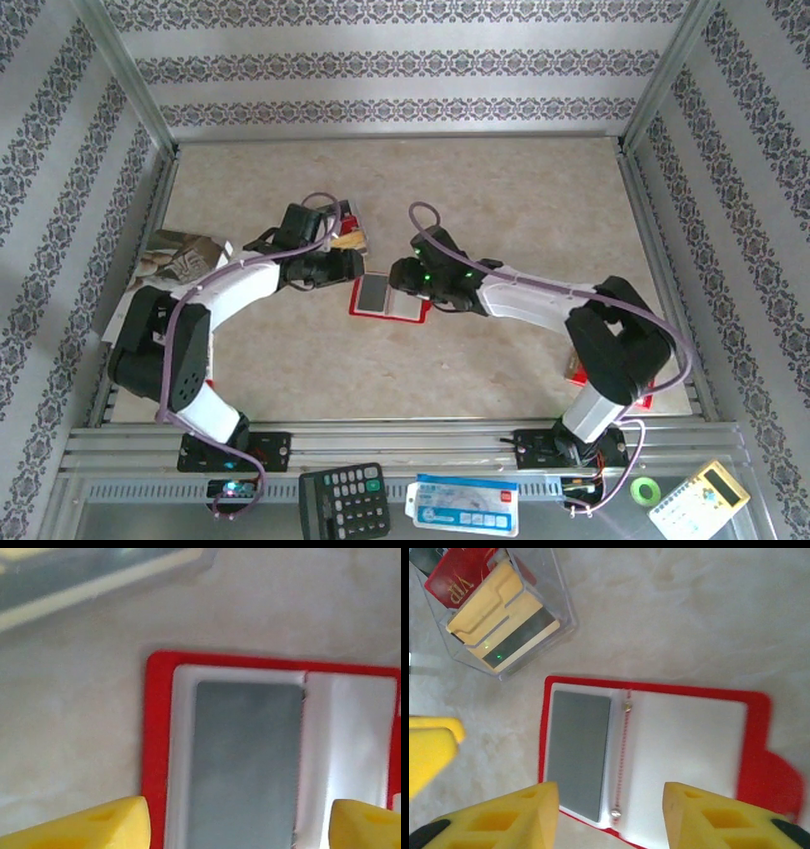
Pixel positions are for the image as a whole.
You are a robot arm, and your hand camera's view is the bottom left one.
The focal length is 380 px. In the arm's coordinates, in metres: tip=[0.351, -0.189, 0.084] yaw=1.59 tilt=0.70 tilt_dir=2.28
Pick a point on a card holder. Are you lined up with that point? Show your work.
Card holder: at (349, 742)
Where the gripper would land if it went straight down: (147, 761)
Offset right in the image ≈ 0.108 m
Offset up in the image ≈ -0.003 m
Image right, in the arm's axes = (cos(yaw), sin(yaw)) = (cos(1.59), sin(1.59)) = (-0.019, 1.000)
Image up, in the arm's axes = (-sin(yaw), cos(yaw)) = (-1.000, -0.019)
Move = offset right * image right + offset up * image up = 0.108 * (-0.019, 1.000) + (-0.003) * (-1.000, -0.019) = (0.001, 0.108) m
New position = tip + move = (0.351, -0.189) + (0.001, 0.108) = (0.352, -0.081) m
Distance to move = sqrt(0.001^2 + 0.108^2) = 0.108 m
Lined up (within 0.02 m)? 0.108 >= 0.02, so no
